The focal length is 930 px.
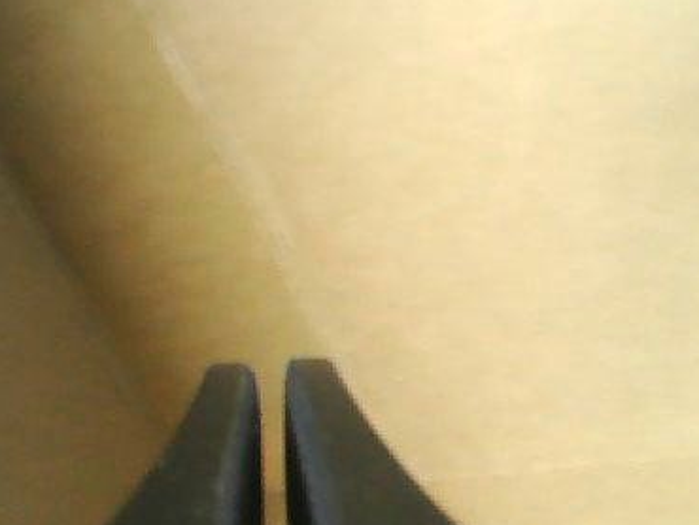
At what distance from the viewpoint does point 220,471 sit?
3.54 inches

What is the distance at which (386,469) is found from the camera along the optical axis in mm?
91

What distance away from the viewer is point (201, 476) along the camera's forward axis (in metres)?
0.089

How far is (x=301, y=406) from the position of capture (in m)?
0.103

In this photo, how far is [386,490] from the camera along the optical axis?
3.46 inches

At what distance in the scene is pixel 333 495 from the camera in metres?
0.087

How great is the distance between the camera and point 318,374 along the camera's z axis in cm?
11.3
